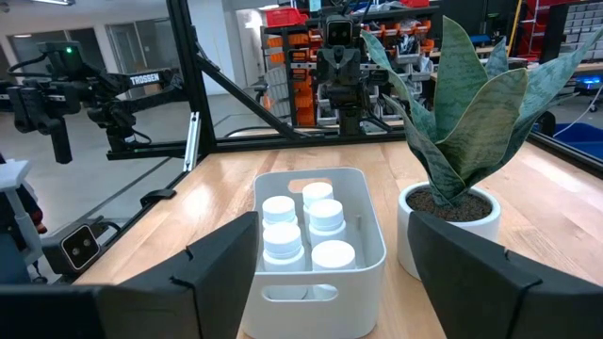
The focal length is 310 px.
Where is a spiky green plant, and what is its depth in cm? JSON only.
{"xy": [465, 137], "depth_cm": 23.2}
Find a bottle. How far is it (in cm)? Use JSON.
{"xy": [327, 222], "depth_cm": 31.0}
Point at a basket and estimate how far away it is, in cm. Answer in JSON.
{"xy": [340, 316], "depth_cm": 23.6}
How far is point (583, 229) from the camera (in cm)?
35.8
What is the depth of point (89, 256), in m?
0.386
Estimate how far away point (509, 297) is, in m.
0.061
